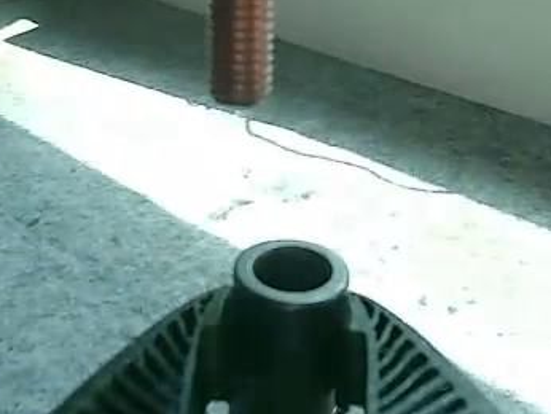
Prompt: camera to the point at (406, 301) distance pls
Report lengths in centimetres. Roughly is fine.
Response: 33 cm

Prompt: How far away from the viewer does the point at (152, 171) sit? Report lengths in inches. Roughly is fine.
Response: 17 in

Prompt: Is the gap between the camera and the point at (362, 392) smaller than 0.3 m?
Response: yes

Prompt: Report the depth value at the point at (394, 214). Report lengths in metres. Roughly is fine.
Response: 0.39 m

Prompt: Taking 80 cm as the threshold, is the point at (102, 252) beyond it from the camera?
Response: no

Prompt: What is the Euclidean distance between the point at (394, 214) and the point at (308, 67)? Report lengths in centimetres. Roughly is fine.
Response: 21 cm

